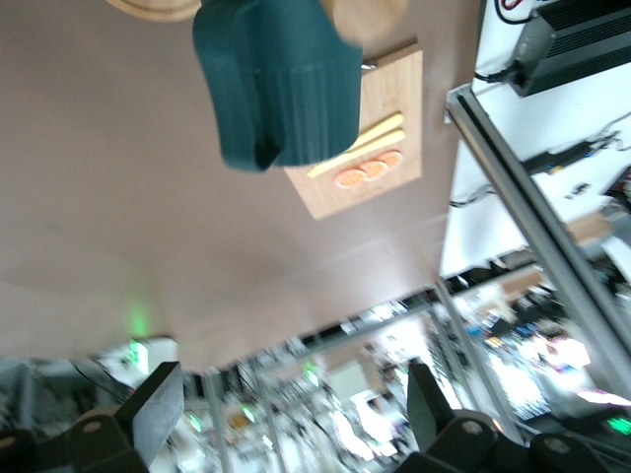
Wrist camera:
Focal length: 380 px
Out of the cup near (279, 83) and the surface at (467, 180), closest to the camera is the cup near (279, 83).
Out of the surface at (90, 26) and the surface at (262, 292), closest to the camera is the surface at (90, 26).
Out of the surface at (504, 185) and the surface at (194, 271), closest to the camera is the surface at (504, 185).
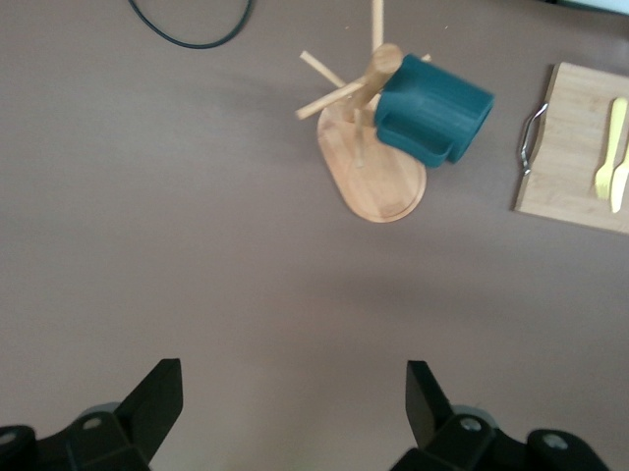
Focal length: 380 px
Out of the cup near (432, 113) and the rack near (378, 182), closest to the camera is the cup.
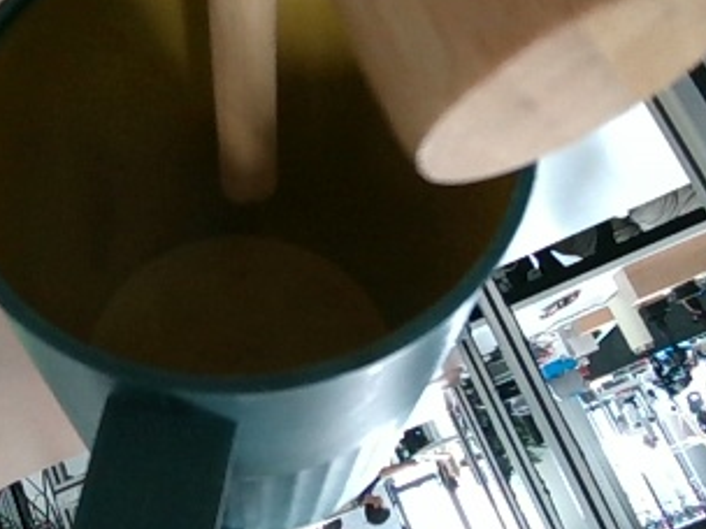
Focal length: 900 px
Out of the thin peg near (245, 19) and the surface at (45, 397), closest to the camera is the thin peg near (245, 19).
